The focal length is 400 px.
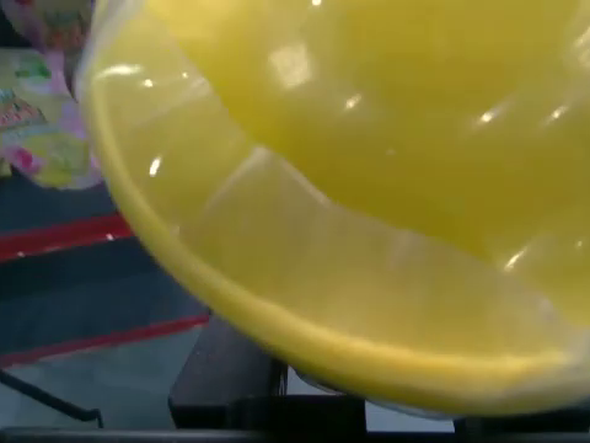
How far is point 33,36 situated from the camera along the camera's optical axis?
1.972 feet

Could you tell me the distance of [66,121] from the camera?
0.536m

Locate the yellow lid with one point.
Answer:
[400,183]

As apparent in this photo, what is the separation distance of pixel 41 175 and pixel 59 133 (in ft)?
0.288

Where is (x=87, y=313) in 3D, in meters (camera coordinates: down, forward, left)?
(0.209, 0.961, 0.467)

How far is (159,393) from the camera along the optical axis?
0.989 metres

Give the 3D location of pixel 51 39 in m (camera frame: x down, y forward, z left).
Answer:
(-0.256, 0.599, 0.341)

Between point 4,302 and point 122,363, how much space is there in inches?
11.65

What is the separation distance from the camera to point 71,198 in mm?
639

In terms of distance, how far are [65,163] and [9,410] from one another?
688mm

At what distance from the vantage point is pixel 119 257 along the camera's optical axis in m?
1.010

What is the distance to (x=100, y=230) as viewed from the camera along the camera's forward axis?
62.3cm

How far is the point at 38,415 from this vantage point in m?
0.958

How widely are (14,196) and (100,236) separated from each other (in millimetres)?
147

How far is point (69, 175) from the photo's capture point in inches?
23.90
